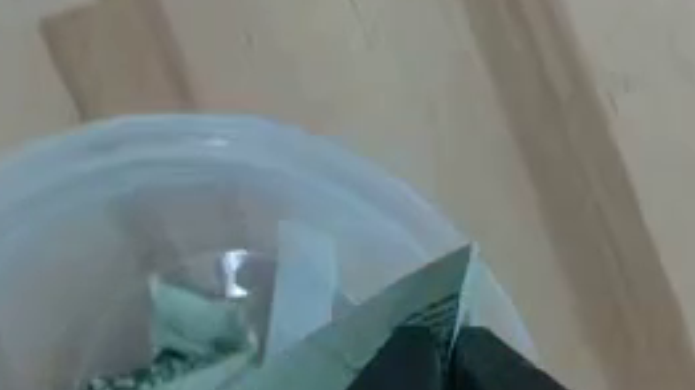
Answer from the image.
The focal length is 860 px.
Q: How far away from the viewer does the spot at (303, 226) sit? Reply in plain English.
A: The depth is 16.5 centimetres.
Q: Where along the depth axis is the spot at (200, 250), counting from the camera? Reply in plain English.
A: It's 16.8 centimetres away.
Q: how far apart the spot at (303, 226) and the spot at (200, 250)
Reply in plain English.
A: Close to 2.1 centimetres.
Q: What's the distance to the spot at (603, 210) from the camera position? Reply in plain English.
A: About 16.9 centimetres from the camera.
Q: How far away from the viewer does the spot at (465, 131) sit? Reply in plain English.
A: About 17.1 centimetres.
